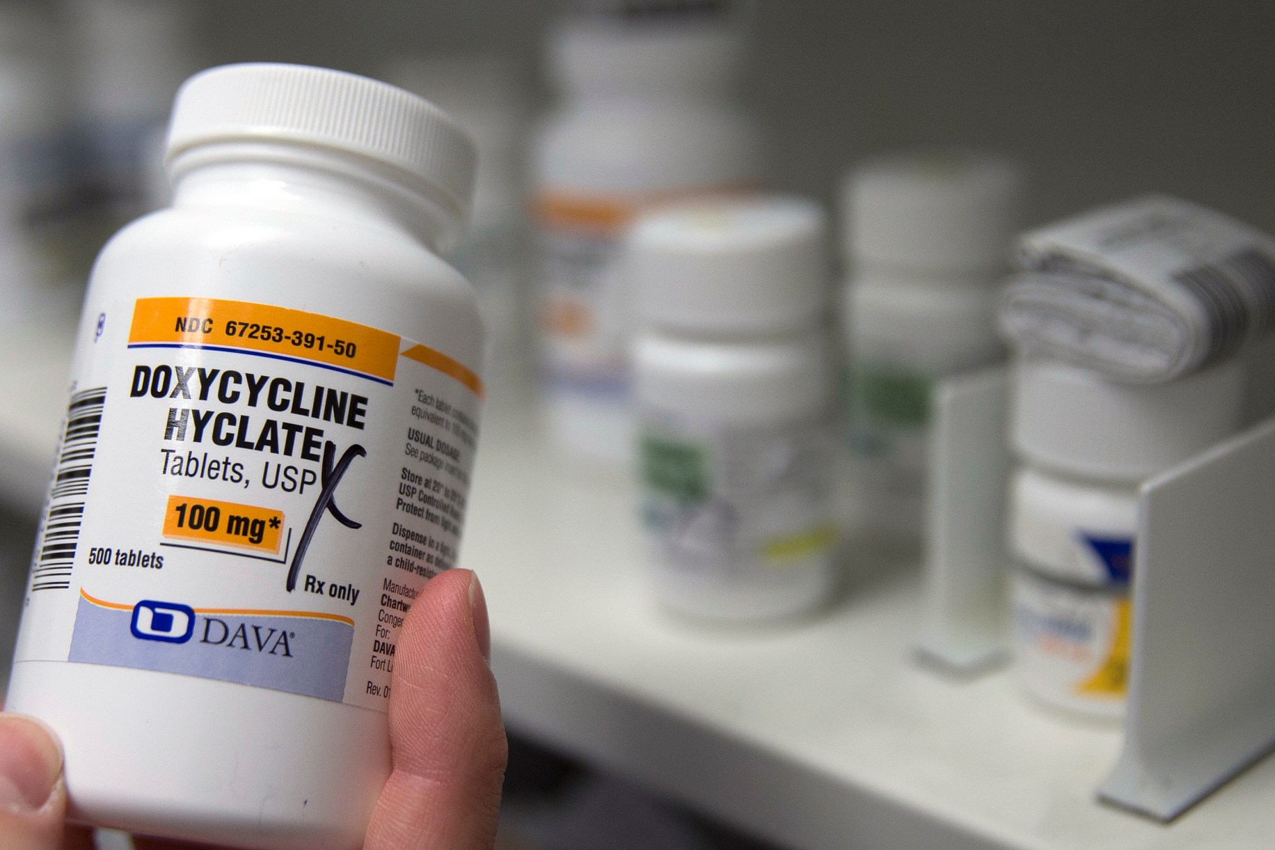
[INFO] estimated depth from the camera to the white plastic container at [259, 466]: 12.0 inches
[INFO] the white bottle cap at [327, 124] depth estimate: 12.7 inches
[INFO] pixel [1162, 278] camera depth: 13.0 inches
